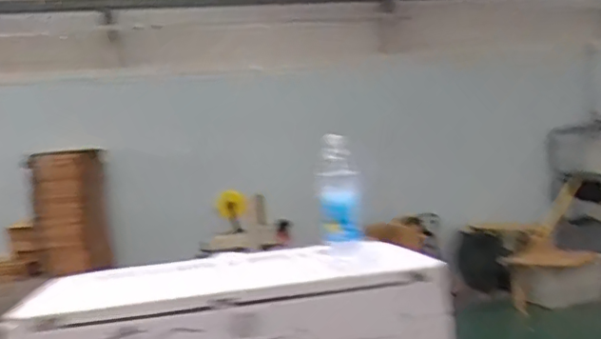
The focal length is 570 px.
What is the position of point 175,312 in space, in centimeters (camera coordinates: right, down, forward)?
(-18.3, 20.9, 83.1)

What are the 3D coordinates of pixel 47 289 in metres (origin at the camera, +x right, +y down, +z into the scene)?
(-0.461, 0.219, 1.035)

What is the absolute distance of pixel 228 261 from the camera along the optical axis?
115.9 cm

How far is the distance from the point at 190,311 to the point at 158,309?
4.7 centimetres

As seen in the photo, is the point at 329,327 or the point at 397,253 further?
the point at 397,253

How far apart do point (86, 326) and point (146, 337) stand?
87 millimetres

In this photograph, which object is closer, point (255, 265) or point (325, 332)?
point (325, 332)

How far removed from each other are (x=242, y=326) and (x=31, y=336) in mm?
303

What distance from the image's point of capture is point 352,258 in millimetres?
1094

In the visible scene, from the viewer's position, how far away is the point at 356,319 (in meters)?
0.888

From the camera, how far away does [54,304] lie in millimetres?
1001

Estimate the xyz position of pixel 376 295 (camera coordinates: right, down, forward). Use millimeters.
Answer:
(117, 195, 878)

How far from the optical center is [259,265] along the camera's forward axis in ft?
3.736

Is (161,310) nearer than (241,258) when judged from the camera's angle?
Yes

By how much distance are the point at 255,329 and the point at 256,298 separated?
0.052 meters

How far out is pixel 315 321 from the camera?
882 millimetres

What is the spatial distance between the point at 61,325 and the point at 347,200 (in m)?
0.535

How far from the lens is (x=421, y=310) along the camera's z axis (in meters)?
0.897

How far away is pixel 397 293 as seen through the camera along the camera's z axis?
88.1 cm

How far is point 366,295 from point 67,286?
1.866ft

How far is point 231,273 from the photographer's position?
3.711 feet
